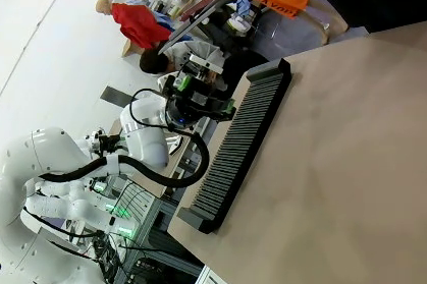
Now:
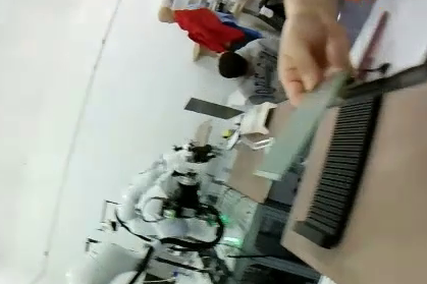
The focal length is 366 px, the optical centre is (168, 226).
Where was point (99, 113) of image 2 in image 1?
[19, 93]
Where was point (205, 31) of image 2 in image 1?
[139, 28]
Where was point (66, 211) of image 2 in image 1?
out of view
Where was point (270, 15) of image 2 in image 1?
[205, 22]
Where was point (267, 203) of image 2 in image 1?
[164, 198]
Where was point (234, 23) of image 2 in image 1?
[169, 25]
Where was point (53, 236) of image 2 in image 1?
out of view
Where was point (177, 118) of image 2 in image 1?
[92, 107]
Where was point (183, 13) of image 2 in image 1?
[121, 7]
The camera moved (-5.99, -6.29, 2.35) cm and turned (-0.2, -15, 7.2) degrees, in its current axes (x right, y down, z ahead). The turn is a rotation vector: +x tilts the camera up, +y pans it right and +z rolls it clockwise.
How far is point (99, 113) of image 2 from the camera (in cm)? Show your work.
In image 1: (19, 93)
Lens distortion: too large to triangulate
Depth by eye ≈ 514.1 cm
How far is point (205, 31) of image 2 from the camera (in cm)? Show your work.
In image 1: (139, 28)
Lens distortion: too large to triangulate
Depth by eye ≈ 320.1 cm
